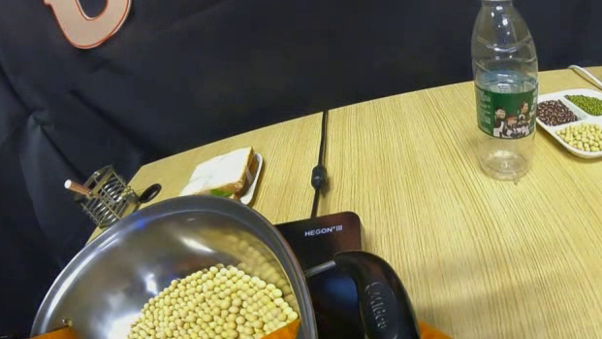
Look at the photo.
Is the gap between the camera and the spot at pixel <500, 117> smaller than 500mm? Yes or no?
yes

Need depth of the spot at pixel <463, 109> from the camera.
The distance from the camera to the spot at pixel <463, 109> is 412mm.

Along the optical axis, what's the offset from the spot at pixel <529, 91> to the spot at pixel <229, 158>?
The camera's distance to the spot at pixel <229, 158> is greater than its distance to the spot at pixel <529, 91> by 236mm.

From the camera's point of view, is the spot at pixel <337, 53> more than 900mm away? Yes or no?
no

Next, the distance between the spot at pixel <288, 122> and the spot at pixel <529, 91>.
Straight-line distance, the spot at pixel <288, 122> to the spot at pixel <529, 91>: 428mm.

